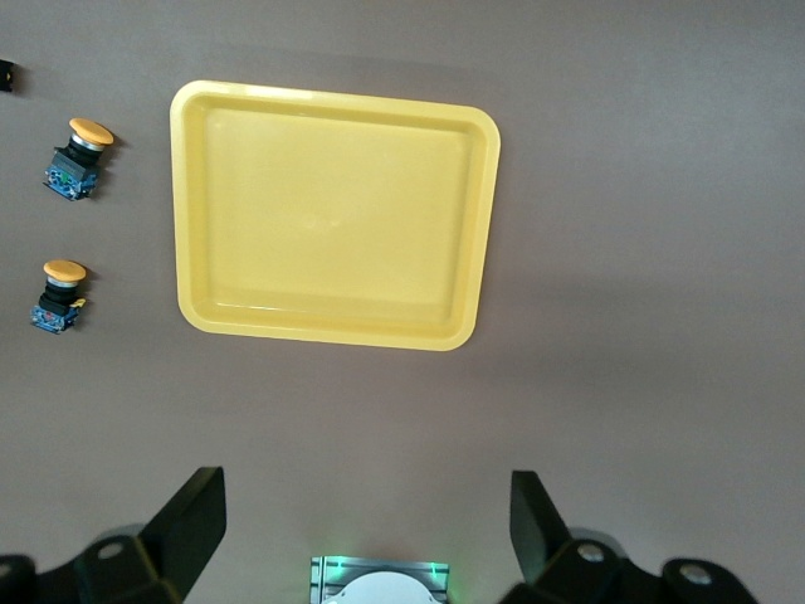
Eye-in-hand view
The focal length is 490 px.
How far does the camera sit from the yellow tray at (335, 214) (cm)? Approximately 54.1 cm.
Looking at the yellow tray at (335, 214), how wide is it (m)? Approximately 0.335 m.
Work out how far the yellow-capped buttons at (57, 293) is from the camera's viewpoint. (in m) Approximately 0.534 m.
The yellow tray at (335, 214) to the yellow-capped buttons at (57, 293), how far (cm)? Approximately 32.0 cm.
